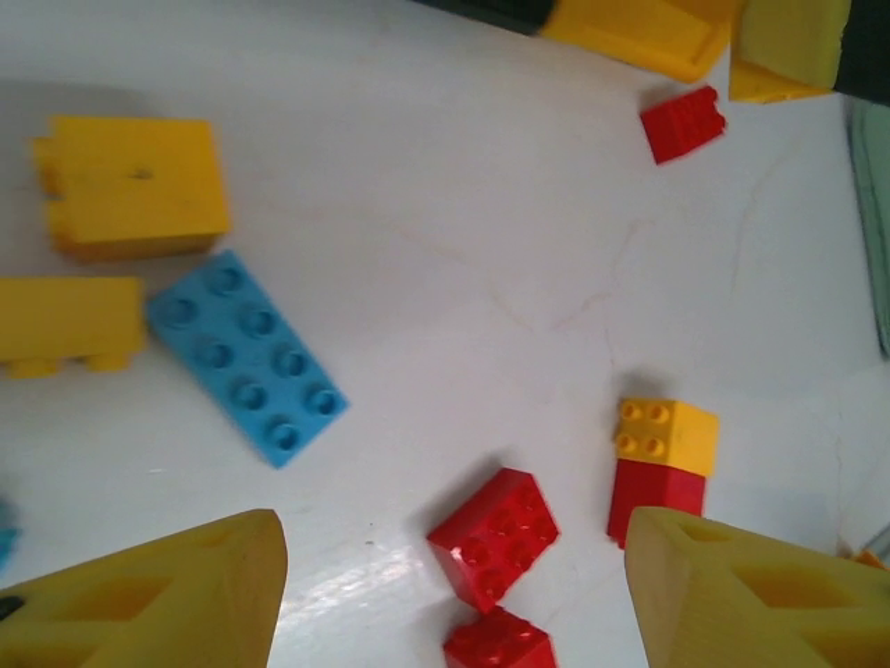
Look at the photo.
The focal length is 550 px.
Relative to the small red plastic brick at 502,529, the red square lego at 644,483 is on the right in the image.
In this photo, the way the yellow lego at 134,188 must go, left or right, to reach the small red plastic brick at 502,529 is right.
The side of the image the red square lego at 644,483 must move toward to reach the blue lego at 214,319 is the left.
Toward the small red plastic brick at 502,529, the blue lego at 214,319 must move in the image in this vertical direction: down.
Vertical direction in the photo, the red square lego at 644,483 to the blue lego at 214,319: up.
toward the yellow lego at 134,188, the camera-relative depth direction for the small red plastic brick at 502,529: closer
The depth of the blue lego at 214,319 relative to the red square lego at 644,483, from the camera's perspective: closer.
